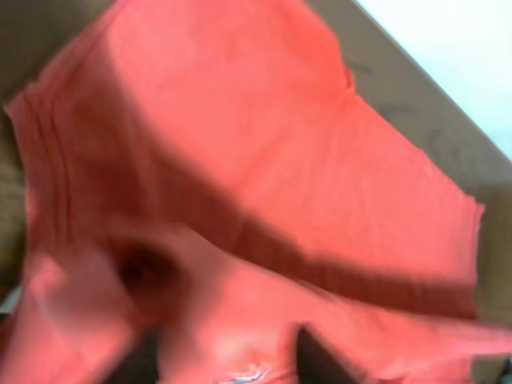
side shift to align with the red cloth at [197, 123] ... left by 2.2 centimetres
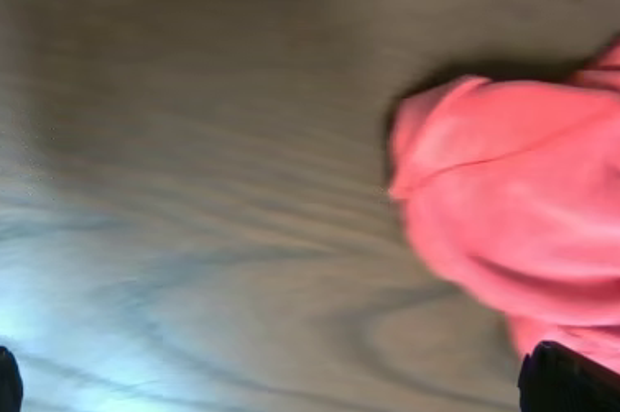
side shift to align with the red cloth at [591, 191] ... right by 16.8 centimetres
